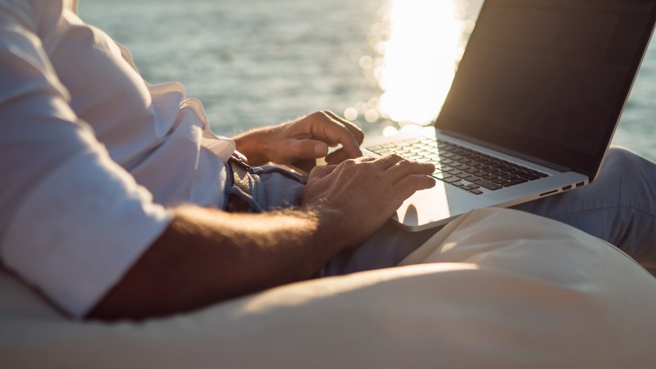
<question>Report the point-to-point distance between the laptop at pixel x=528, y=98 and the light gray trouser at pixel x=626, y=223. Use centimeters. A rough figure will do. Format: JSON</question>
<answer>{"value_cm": 19}</answer>
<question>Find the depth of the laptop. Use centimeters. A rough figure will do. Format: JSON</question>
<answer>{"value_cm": 106}</answer>
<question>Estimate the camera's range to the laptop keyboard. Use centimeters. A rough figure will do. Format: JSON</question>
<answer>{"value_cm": 101}</answer>
